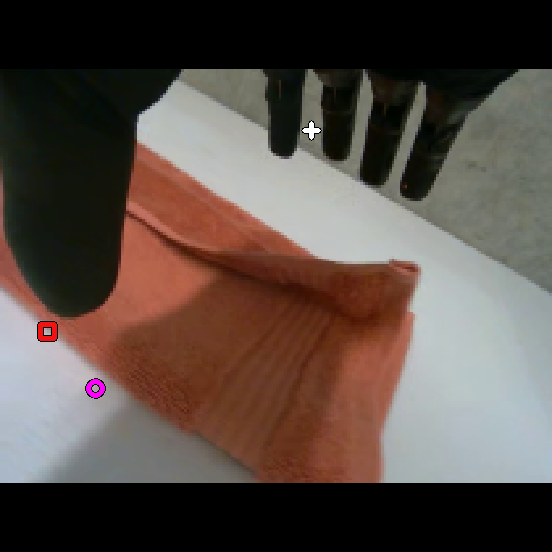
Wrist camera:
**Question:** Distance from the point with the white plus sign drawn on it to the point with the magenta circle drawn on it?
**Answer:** 0.57m

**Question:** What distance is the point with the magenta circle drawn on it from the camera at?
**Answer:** 0.15m

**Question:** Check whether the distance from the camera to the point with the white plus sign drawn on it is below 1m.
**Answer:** Yes

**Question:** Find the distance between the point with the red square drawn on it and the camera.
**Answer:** 0.16m

